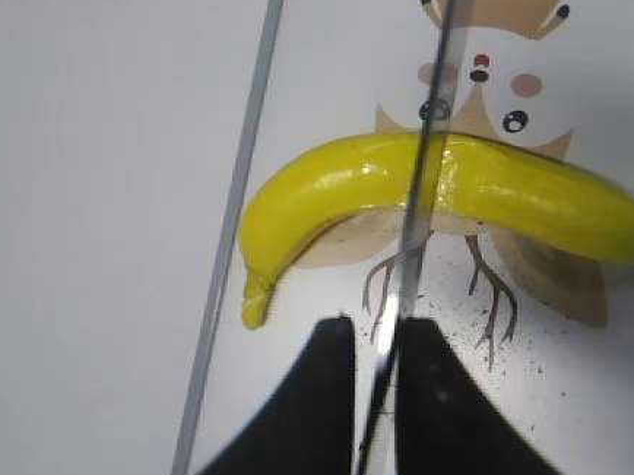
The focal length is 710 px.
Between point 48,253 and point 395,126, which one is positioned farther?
point 48,253

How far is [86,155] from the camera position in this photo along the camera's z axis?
37.7cm

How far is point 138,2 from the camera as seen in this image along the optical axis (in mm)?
370

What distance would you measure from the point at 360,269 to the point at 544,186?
92 mm

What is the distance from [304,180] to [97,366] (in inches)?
5.98

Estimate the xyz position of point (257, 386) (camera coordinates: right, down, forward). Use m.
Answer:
(-0.027, 0.068, 0.341)

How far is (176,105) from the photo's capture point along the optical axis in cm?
36.3

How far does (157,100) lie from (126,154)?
0.03m

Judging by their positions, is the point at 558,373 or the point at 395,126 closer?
the point at 558,373

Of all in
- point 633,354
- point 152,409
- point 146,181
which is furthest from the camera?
point 146,181

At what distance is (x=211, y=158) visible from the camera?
356 mm

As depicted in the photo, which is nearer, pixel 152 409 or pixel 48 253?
pixel 152 409

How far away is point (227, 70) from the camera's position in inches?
13.95

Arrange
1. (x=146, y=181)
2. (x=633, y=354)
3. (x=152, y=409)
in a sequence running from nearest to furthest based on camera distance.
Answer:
(x=152, y=409)
(x=633, y=354)
(x=146, y=181)

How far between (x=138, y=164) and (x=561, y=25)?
0.706 feet

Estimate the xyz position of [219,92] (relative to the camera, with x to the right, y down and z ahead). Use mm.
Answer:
(-48, -72, 355)

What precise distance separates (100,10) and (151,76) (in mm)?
47

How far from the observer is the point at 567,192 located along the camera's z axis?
0.28m

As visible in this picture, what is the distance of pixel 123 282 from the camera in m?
0.37

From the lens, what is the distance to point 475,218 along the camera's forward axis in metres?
0.29

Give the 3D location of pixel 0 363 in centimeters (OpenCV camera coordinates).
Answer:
(-16.2, 6.4, 38.9)

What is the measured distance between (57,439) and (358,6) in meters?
0.28

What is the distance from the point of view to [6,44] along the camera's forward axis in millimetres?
394
